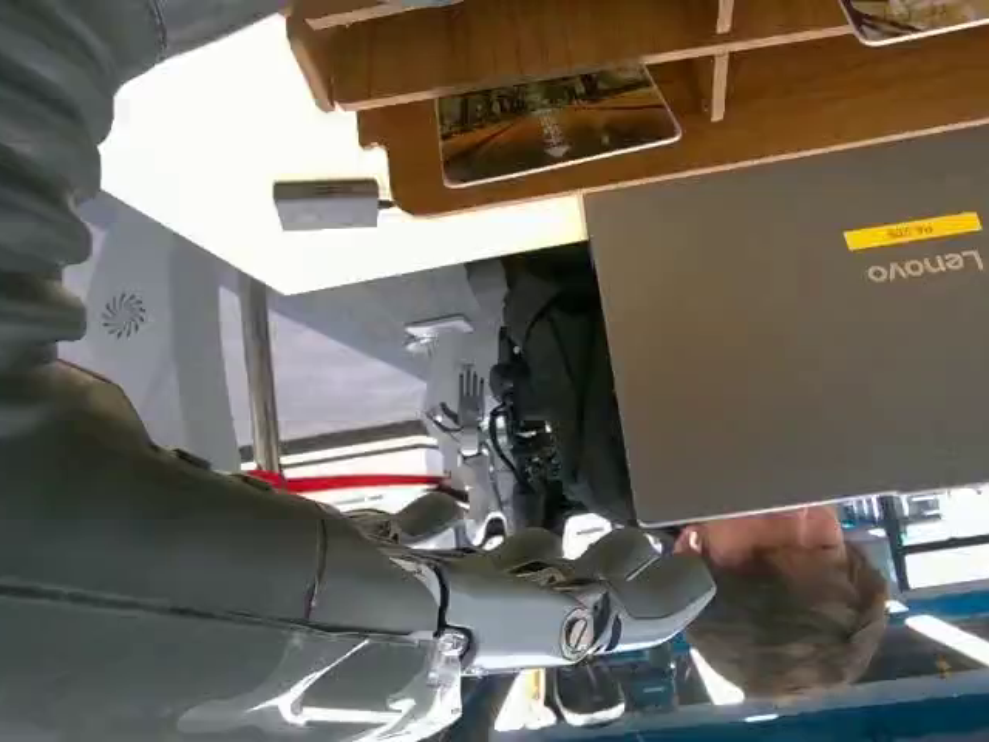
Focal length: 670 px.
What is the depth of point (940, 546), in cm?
517.9
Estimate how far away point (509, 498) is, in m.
2.043
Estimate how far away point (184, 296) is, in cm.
135.9
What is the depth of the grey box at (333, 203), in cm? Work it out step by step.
Physical size: about 6.7 cm
Edge pixels: (275, 206), (379, 202)
Size in pixels = sqrt((379 - 275)^2 + (206 - 202)^2) = 104 px
Depth = focal length * physical size / size in pixels = 670 * 6.7 / 104 = 43.2 cm
